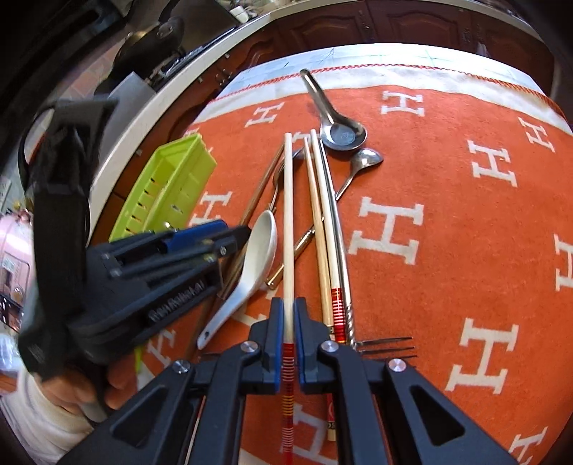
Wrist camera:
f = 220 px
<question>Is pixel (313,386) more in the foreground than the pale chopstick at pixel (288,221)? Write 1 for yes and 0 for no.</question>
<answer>1</answer>
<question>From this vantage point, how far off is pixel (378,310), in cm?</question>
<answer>11.9 centimetres</answer>
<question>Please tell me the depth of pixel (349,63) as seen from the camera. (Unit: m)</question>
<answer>0.237 metres</answer>
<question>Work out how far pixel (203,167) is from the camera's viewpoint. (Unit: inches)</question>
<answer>9.1 inches</answer>
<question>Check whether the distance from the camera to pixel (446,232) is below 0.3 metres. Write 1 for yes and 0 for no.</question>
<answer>1</answer>
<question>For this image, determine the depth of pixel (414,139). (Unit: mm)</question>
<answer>148 millimetres</answer>
